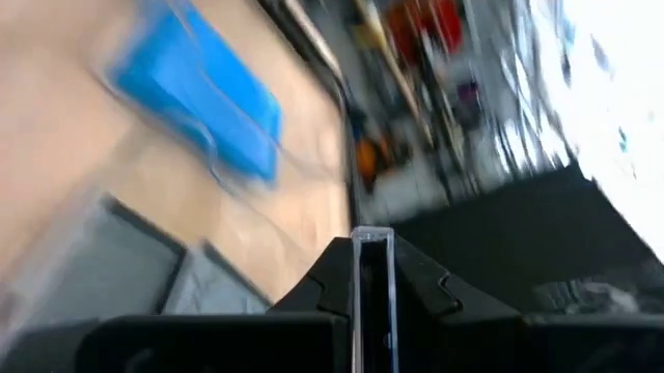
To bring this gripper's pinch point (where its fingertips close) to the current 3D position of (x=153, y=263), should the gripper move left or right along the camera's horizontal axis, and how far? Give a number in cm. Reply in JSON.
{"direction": "left", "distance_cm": 14.6}

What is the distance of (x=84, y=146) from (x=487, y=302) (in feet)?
0.924

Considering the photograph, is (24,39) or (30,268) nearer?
(30,268)

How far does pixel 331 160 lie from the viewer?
2.144ft

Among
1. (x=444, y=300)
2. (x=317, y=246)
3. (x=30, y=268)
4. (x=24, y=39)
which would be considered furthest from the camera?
(x=317, y=246)

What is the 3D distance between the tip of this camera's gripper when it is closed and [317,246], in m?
0.403

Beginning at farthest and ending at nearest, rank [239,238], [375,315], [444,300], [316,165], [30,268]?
1. [316,165]
2. [239,238]
3. [30,268]
4. [375,315]
5. [444,300]

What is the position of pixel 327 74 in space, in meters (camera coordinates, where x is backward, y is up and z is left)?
(-0.746, 0.253, 0.014)

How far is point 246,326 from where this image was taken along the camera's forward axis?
1.39 inches

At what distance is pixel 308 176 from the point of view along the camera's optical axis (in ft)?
1.797

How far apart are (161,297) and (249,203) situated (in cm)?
15.8

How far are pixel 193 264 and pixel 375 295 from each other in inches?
9.44

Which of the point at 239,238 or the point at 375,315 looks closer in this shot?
the point at 375,315

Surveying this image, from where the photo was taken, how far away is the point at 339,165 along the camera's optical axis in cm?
67.9

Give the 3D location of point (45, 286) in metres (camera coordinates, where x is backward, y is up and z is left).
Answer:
(-0.193, -0.057, 0.167)

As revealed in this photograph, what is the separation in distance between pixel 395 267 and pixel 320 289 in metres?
0.023

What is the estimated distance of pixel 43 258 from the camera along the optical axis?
0.650 ft

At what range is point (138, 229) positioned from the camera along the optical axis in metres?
0.251

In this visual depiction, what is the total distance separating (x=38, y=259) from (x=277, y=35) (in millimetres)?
526

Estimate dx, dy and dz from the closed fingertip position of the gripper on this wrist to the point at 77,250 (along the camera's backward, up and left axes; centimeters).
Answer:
(-10.4, -2.1, 17.4)

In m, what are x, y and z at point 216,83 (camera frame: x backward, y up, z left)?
(-0.353, 0.110, 0.123)

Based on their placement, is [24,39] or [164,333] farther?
[24,39]

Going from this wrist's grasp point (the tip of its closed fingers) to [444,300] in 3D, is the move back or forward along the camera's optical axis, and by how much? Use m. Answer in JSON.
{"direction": "back", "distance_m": 0.046}

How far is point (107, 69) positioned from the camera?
0.910 ft

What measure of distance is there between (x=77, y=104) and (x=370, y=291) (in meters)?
0.272

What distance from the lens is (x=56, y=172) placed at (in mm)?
222

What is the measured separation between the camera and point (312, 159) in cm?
58.0
